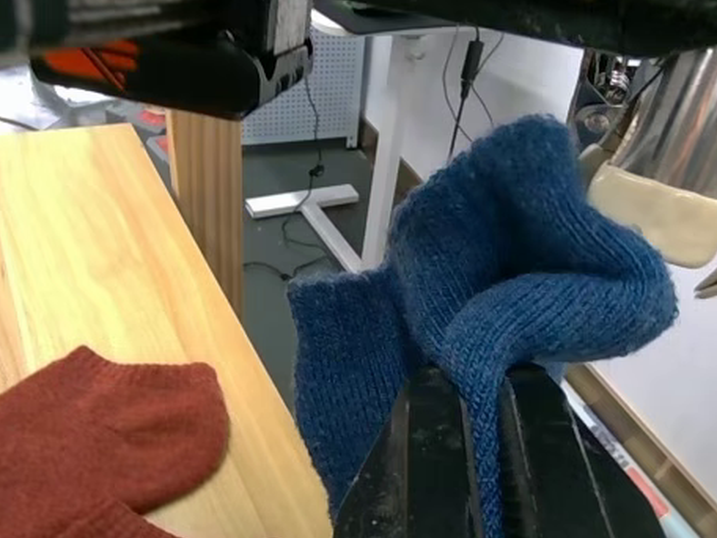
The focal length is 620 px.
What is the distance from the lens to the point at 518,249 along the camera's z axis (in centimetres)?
9.6

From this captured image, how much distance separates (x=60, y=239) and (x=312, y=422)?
0.35 meters

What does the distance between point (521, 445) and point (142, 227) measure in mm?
392

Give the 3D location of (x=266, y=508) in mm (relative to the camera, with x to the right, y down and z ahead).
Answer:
(-39, 102, 259)

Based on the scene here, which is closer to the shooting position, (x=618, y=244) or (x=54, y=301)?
(x=618, y=244)

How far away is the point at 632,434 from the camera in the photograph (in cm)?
103.5

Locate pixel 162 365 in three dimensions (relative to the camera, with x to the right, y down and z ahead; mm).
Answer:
(-93, 47, 302)

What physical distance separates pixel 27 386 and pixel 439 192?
0.857ft

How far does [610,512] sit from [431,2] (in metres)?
0.06

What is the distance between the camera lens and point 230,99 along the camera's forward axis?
99mm

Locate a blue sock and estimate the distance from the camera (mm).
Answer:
[503,287], 90 mm

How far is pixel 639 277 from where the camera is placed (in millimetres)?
87

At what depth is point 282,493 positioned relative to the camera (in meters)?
0.27

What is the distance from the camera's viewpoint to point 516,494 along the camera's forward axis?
0.07m

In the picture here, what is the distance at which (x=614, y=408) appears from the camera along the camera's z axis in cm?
107.2

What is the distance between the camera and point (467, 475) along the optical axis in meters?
0.07

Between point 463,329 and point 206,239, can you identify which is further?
point 206,239

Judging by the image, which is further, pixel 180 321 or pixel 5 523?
pixel 180 321
